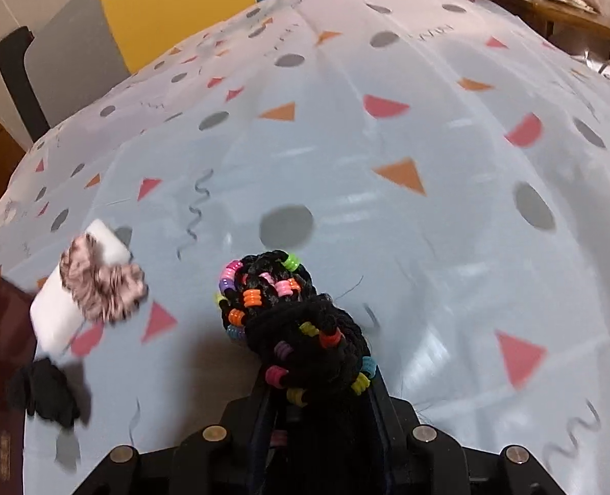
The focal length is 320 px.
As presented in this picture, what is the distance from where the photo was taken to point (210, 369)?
137mm

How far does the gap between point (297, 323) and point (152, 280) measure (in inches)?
4.57

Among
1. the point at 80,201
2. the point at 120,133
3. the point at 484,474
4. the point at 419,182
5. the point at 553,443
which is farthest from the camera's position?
the point at 120,133

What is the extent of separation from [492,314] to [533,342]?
24 millimetres

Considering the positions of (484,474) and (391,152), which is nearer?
(484,474)

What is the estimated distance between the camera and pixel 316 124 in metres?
0.218

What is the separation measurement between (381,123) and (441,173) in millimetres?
60

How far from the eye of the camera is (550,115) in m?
0.161

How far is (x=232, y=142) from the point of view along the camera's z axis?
23.5 centimetres

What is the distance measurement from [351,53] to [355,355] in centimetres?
26.9

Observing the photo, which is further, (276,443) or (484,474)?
(276,443)

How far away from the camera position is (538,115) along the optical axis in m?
0.167

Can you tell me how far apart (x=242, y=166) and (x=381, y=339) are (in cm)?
15.0

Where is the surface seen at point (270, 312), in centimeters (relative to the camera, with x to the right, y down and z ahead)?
(-1.3, 2.3, 11.2)

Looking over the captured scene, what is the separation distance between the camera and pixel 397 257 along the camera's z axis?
0.147 m

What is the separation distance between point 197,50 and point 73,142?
0.301m

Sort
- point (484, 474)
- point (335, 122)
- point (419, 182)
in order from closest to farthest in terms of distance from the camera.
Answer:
point (484, 474), point (419, 182), point (335, 122)

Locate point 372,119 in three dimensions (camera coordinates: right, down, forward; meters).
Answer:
(0.046, -0.092, 0.206)

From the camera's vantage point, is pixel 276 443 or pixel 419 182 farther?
pixel 419 182

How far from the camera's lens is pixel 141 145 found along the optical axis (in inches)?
11.73

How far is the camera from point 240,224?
0.184m

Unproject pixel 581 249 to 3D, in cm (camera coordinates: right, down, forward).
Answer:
(14.7, -0.6, 12.0)

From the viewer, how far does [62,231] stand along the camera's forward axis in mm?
255
